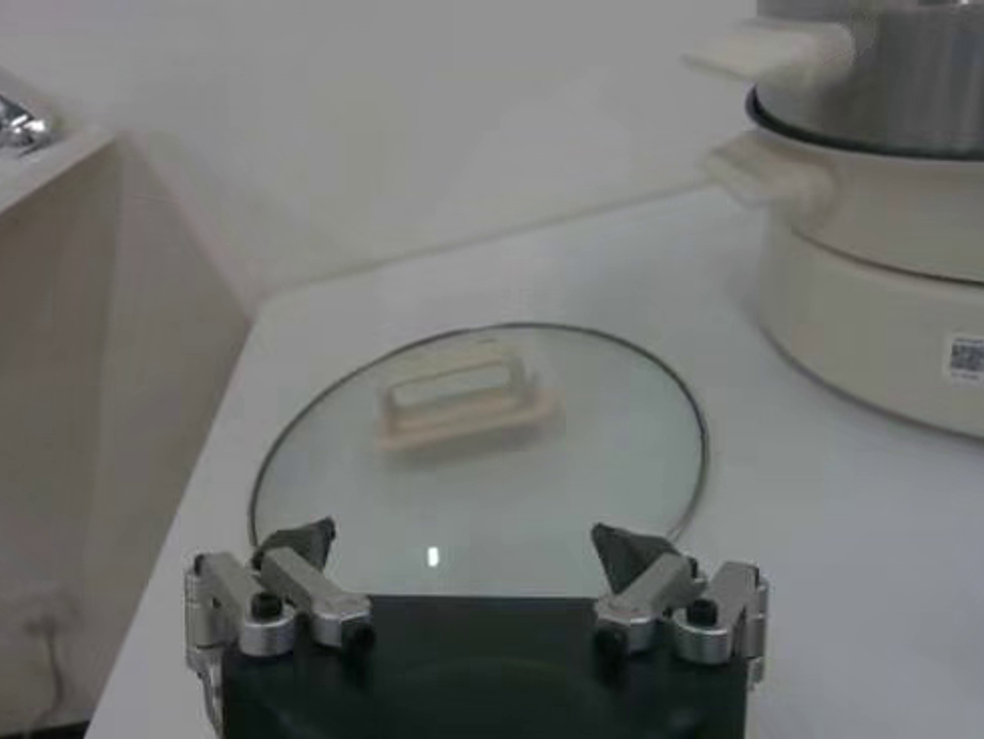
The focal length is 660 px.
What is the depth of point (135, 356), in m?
0.74
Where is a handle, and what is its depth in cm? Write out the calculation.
Position in the image: (792, 55)
Opposite edges: (700, 49), (854, 59)
Size in the image = √((854 - 700)² + (59 - 49)²) = 154 px
True size ≈ 6.9 cm
Distance from the camera = focal length × true size / size in the image = 660 × 6.9 / 154 = 29.6 cm
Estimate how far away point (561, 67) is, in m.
0.60
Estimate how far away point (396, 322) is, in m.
0.58
